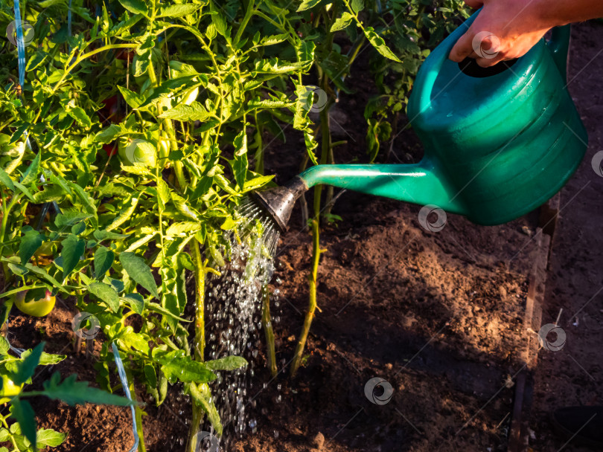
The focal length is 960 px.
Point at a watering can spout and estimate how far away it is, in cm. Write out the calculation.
Position in the image: (366, 183)
Opposite edges: (253, 195), (447, 183)
Size in the image = √((447 − 253)² + (195 − 183)²) = 194 px
Physical size ≈ 30.8 cm
Distance = focal length × physical size ÷ size in the image = 960 × 30.8 ÷ 194 = 152.4 cm
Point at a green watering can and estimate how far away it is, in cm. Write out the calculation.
Position in the image: (471, 138)
Opposite edges: (270, 214), (572, 102)
Size in the image = √((572 − 270)² + (214 − 102)²) = 322 px
Physical size ≈ 52.5 cm
Distance = focal length × physical size ÷ size in the image = 960 × 52.5 ÷ 322 = 156.5 cm
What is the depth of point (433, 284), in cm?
214.2
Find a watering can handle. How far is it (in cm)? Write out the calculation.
Position in the image: (444, 51)
Opposite edges: (417, 76), (569, 38)
Size in the image = √((569 − 417)² + (76 − 38)²) = 157 px
Physical size ≈ 24.8 cm
Distance = focal length × physical size ÷ size in the image = 960 × 24.8 ÷ 157 = 151.6 cm
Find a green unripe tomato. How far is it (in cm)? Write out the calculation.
Position in the image: (35, 302)
Opposite edges: (13, 300), (54, 302)
Size in the image = √((54 − 13)² + (302 − 300)²) = 41 px
Physical size ≈ 6.9 cm
Distance = focal length × physical size ÷ size in the image = 960 × 6.9 ÷ 41 = 161.6 cm
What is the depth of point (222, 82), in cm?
136.7
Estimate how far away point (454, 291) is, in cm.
213.7
